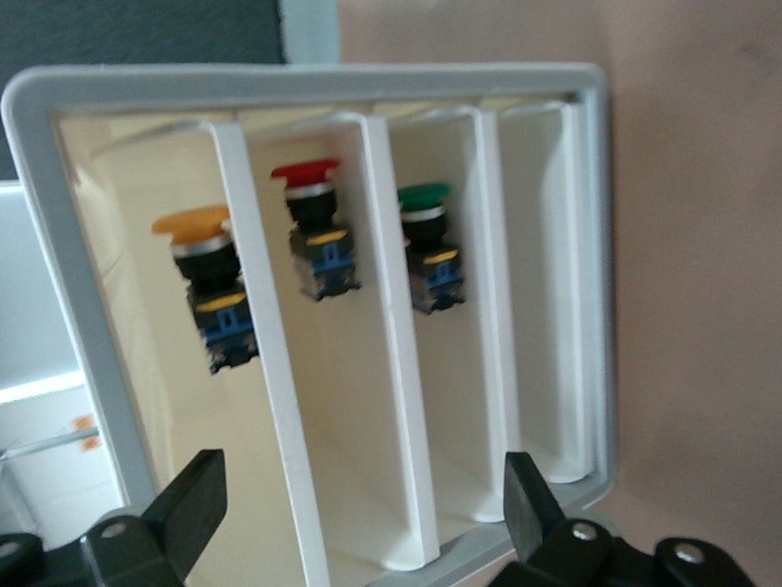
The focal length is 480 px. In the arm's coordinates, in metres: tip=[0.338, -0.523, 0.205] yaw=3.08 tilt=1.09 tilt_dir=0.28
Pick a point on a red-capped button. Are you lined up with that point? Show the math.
Red-capped button: at (310, 171)
Spot straight below the gripper: (708, 336)
Error right in the picture ≈ -0.135 m
Error up in the picture ≈ 0.087 m
Picture right, in the arm's axes = (cos(yaw), sin(yaw)) = (cos(3.08), sin(3.08)) = (-0.998, 0.062)
Picture up, in the arm's axes = (-sin(yaw), cos(yaw)) = (-0.062, -0.998)
Move = error right × picture right + error up × picture up = -0.135 × (-0.998, 0.062) + 0.087 × (-0.062, -0.998) = (0.129, -0.095) m
New position = tip + move = (0.338, -0.523) + (0.129, -0.095) = (0.467, -0.618) m
Distance to move = √(0.129² + (-0.095)²) = 0.160 m
Lined up (within 0.02 m)? 0.160 ≥ 0.02, so no
